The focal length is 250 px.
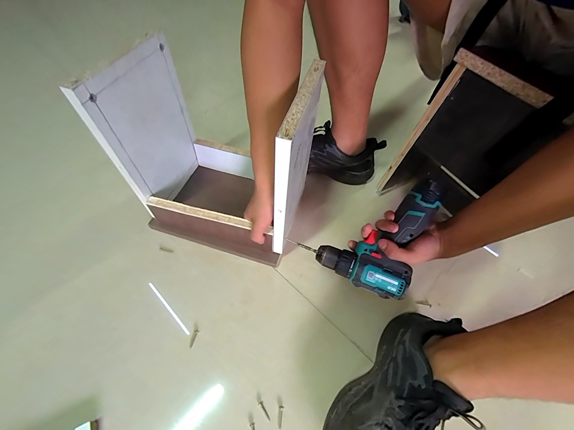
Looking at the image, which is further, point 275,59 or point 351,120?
point 351,120

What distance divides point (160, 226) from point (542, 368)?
0.627m

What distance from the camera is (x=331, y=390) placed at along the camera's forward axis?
1.350 ft

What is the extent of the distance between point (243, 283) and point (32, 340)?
365mm

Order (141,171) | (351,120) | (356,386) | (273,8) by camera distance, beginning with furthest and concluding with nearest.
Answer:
(351,120) → (141,171) → (356,386) → (273,8)

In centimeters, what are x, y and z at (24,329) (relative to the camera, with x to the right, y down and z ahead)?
(-45.8, 20.1, 43.4)

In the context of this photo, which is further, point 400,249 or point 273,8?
point 400,249

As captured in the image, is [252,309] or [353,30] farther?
[252,309]

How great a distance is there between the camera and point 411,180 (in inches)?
26.48

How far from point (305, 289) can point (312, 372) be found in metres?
0.140

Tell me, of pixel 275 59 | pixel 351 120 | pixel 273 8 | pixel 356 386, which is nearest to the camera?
pixel 273 8

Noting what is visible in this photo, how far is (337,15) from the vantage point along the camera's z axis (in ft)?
1.231

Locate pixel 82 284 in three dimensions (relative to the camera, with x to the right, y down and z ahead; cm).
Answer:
(-39.1, 13.4, 47.7)

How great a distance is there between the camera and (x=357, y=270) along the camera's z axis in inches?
16.00

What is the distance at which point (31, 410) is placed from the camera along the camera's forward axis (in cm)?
37.3

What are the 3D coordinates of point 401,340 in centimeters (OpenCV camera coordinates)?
(18.2, 20.0, 39.7)

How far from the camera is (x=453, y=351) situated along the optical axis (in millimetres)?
328

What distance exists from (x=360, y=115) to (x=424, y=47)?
0.167 meters

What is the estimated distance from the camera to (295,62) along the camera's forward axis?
0.363 metres

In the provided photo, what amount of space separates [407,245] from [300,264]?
0.708 feet

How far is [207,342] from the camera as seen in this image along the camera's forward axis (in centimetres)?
43.5

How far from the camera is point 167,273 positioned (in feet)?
1.632

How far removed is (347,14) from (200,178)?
0.448 m
